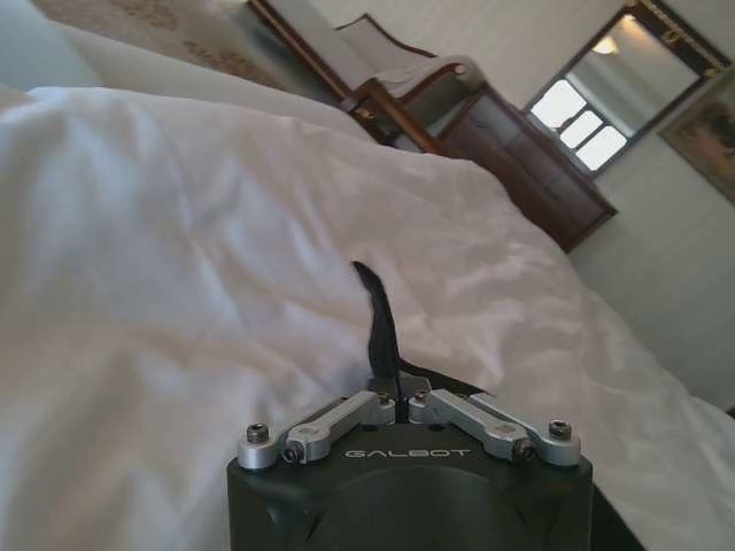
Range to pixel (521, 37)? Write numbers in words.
three hundred nine centimetres
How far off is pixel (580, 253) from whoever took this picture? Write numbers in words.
three hundred twenty-three centimetres
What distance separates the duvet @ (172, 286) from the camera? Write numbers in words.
twenty-five centimetres
